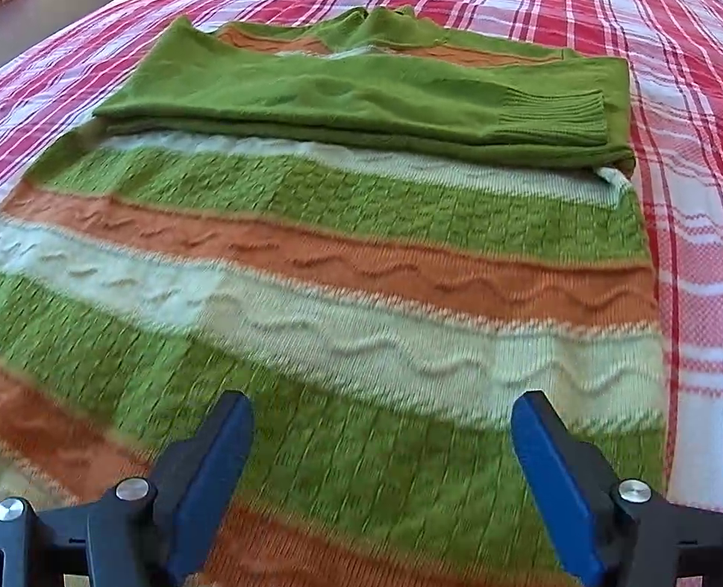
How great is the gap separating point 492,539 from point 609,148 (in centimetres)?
20.0

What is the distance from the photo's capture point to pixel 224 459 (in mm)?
92

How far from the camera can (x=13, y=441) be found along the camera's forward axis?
0.482 ft

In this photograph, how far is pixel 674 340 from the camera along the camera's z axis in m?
0.156

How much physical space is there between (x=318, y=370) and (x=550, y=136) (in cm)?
17.4

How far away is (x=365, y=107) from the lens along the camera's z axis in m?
0.250

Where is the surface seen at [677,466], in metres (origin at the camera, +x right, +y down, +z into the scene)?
(0.110, 0.062, 0.124)

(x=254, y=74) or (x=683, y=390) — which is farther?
(x=254, y=74)

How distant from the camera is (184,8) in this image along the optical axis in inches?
21.88

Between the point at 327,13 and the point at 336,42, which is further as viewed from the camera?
the point at 327,13

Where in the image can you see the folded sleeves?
[376, 98]

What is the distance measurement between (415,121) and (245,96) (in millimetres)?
120

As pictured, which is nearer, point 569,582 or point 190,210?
point 569,582

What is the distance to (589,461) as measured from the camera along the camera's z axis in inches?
3.18

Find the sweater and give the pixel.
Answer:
[339, 284]

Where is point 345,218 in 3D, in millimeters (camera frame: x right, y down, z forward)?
(-8, -34, 208)

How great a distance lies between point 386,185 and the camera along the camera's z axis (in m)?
0.224

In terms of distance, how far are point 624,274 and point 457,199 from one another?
86mm

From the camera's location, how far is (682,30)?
431mm
